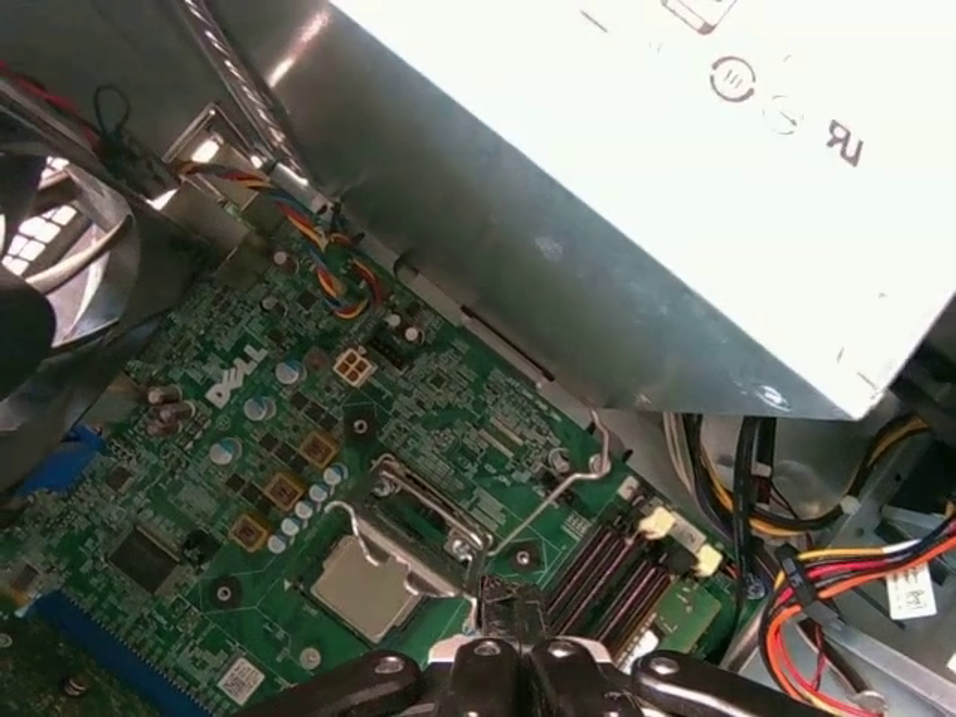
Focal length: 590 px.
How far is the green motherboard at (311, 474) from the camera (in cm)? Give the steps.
Physical size ≈ 16.1 cm
Edge pixels: (159, 672), (436, 314)
Size in pixels = √((436 − 159)² + (672 − 314)²) = 453 px
Depth = focal length × physical size ÷ size in pixels = 590 × 16.1 ÷ 453 = 21.0 cm
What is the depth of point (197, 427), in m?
0.212
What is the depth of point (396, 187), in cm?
14.3
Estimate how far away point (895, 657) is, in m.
0.173
